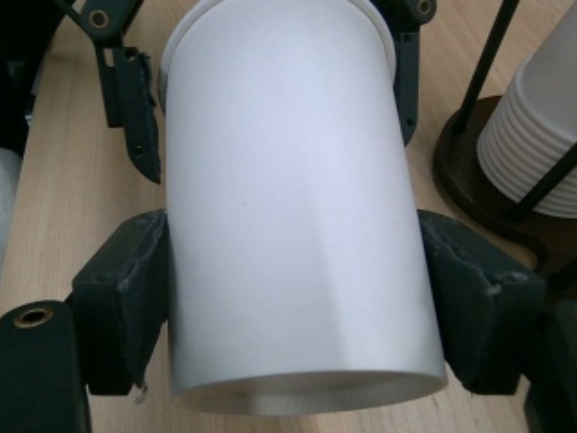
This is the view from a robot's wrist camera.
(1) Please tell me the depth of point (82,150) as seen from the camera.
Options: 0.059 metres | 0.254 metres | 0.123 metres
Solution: 0.254 metres
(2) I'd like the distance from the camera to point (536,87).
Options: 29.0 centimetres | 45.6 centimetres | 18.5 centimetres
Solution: 18.5 centimetres
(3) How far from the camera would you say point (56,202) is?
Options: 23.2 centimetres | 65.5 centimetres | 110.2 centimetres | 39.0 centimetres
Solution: 23.2 centimetres
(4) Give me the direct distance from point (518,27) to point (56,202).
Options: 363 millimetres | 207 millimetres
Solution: 363 millimetres
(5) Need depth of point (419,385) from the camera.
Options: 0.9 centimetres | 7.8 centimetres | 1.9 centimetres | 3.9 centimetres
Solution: 7.8 centimetres
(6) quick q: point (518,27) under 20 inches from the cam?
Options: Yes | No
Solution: Yes
